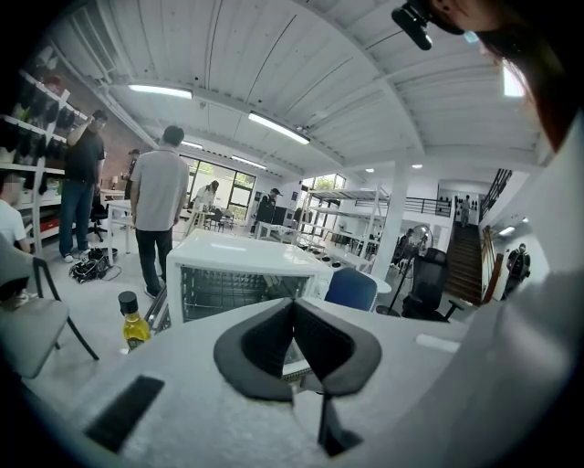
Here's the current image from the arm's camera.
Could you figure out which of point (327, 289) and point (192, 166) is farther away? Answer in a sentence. Point (192, 166), it's more distant.
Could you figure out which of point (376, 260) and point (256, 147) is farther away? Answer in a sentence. Point (256, 147), it's more distant.
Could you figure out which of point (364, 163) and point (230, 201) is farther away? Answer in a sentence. Point (230, 201), it's more distant.
